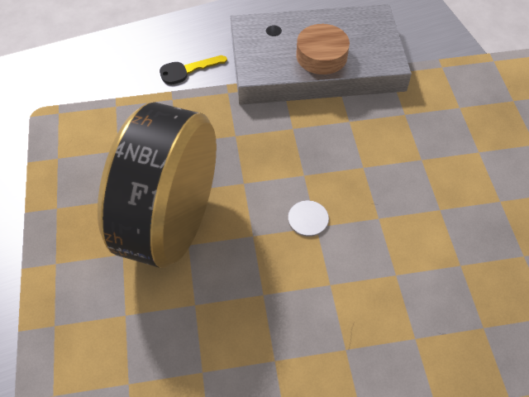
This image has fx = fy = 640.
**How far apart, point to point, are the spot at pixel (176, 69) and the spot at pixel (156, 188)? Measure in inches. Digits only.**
7

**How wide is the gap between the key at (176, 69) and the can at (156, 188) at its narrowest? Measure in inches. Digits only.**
3

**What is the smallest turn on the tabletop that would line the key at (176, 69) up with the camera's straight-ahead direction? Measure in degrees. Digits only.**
69

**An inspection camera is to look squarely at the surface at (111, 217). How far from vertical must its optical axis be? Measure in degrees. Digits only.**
59

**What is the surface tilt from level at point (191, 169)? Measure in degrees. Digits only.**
90

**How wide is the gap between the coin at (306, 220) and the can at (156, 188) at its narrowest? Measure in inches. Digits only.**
2

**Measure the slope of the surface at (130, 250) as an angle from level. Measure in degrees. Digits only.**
89

